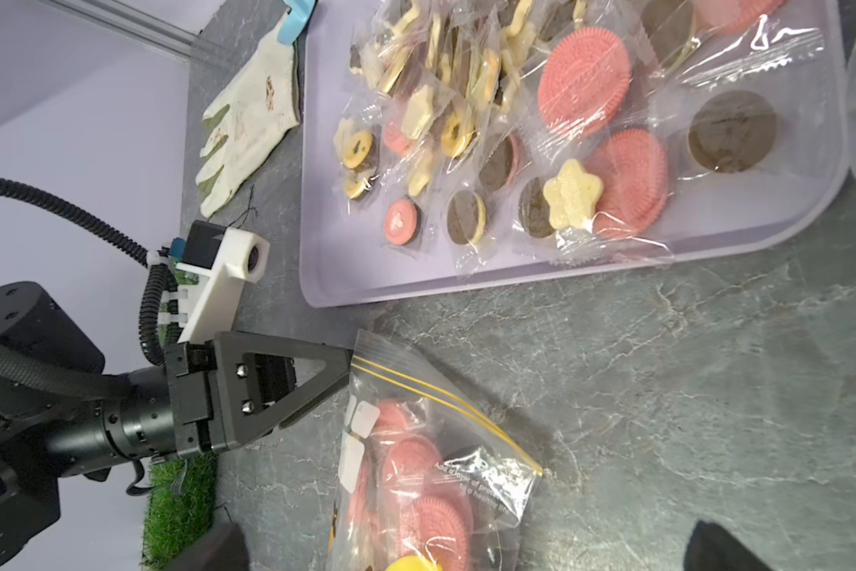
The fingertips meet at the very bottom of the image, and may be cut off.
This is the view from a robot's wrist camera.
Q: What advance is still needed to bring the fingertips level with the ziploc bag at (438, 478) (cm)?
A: Approx. 12.9 cm
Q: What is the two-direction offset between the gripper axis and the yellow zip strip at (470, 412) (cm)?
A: 0.4 cm right, 9.8 cm down
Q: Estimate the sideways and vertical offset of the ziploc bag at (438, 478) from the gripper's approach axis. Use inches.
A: 0.6 in left, 4.7 in down
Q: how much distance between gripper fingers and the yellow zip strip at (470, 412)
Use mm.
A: Approx. 185 mm
